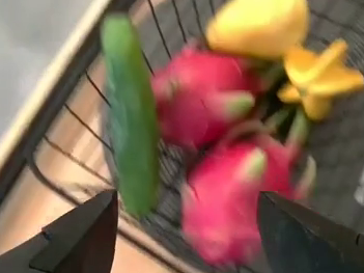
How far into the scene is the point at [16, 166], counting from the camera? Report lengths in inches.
14.0
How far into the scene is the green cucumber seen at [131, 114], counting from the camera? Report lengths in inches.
10.6
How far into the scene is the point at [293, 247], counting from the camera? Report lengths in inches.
3.4
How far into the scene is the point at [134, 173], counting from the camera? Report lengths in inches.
11.2
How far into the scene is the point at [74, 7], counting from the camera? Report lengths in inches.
61.3
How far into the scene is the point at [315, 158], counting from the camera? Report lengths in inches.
14.2
